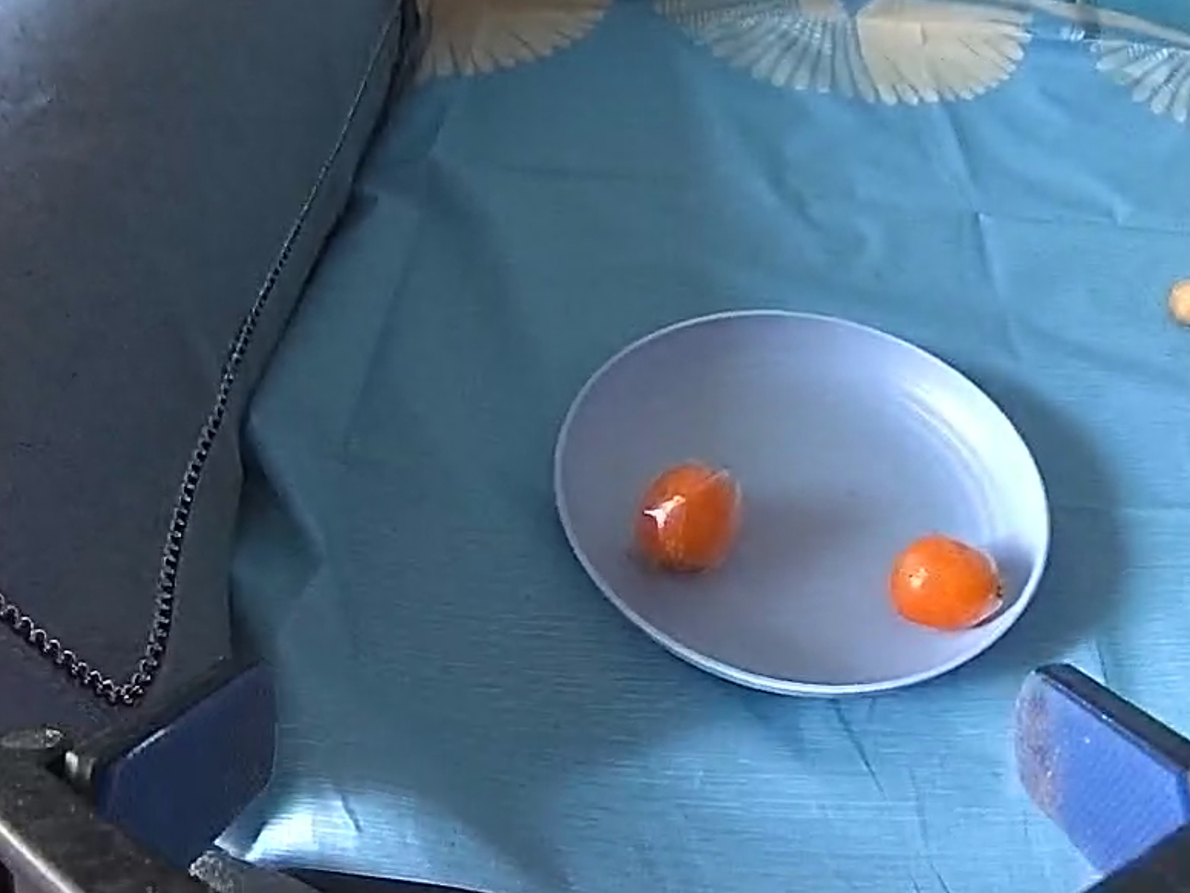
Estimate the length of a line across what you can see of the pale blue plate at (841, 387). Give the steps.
Actual size ≈ 19.6 cm
Edge pixels: (553, 470), (1049, 541)
Size in pixels = sqrt((1049 - 553)^2 + (541 - 470)^2) = 501 px
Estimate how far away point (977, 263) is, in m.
0.592
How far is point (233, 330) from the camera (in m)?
0.446
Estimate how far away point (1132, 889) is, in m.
0.073
